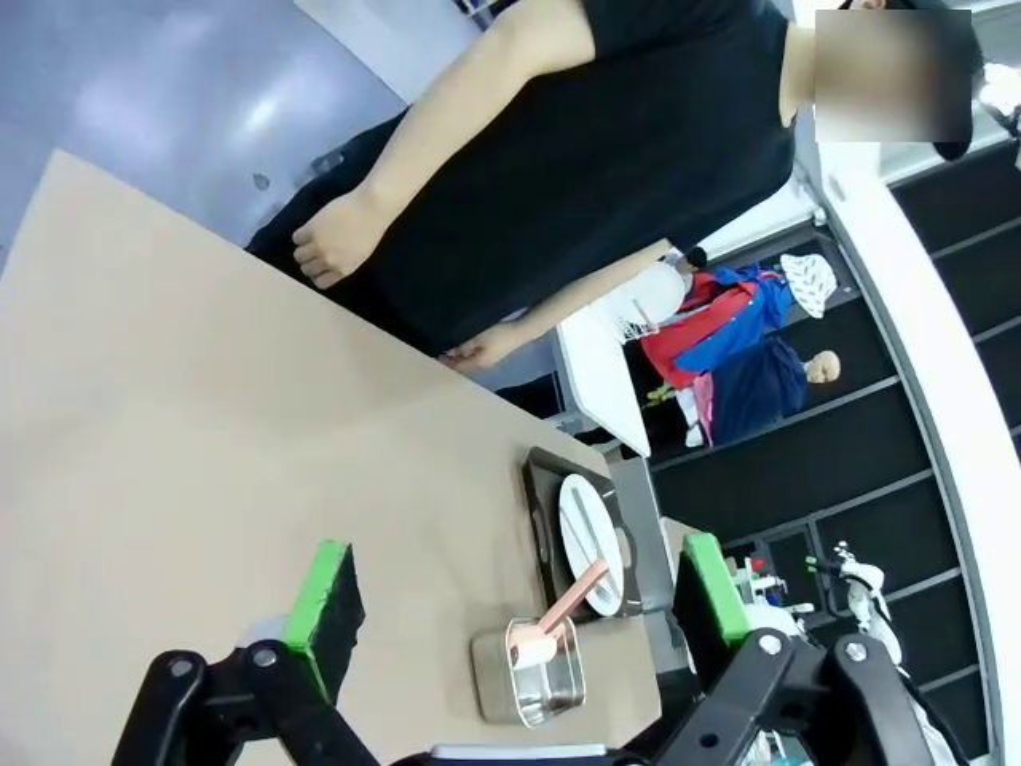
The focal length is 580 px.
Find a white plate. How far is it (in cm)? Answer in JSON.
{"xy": [591, 541], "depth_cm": 99.3}
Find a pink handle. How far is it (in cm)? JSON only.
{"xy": [576, 589], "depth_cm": 64.6}
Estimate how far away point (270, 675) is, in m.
0.09
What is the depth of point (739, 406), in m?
2.97
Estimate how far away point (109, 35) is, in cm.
133.3
